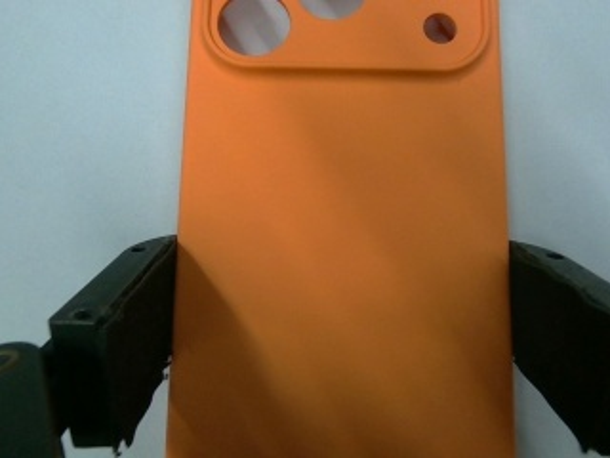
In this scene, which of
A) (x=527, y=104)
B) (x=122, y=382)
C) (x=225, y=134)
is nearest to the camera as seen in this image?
(x=122, y=382)

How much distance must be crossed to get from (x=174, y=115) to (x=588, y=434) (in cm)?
10.8

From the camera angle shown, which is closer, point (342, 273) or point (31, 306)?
point (342, 273)

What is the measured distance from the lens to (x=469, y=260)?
0.080 m

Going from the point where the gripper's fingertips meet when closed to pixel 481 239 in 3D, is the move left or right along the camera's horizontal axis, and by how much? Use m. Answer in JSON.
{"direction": "right", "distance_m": 0.027}

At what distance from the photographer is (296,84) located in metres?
0.084

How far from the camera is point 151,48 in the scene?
11.0cm

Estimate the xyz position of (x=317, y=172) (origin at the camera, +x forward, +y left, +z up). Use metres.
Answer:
(0.082, -0.002, 0.011)

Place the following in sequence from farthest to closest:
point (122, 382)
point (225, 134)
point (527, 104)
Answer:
point (527, 104) → point (225, 134) → point (122, 382)

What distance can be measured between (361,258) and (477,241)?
23 mm

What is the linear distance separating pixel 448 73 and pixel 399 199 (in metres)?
0.028

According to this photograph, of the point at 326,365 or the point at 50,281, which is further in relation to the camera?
the point at 50,281

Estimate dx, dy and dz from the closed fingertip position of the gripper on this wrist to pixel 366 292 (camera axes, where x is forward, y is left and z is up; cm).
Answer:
(-3.4, -0.5, -0.6)

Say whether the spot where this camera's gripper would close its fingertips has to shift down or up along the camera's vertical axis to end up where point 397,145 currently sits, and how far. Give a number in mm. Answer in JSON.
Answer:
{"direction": "up", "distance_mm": 23}

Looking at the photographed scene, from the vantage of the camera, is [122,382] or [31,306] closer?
[122,382]

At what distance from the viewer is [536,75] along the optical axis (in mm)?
108

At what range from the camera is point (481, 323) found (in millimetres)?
78

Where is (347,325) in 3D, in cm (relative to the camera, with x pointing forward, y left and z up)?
(7.8, -0.8, -1.8)

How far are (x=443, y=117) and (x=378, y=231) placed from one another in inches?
1.05

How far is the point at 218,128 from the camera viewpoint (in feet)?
0.274

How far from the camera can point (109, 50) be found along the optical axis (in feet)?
0.361

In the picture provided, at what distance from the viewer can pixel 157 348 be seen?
74 millimetres

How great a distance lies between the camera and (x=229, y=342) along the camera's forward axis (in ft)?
0.256

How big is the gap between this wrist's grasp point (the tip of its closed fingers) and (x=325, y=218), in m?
0.033

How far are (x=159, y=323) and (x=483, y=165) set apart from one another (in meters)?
0.069

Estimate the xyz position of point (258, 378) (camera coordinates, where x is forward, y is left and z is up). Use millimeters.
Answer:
(77, 9, -28)

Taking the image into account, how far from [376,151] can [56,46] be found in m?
0.093
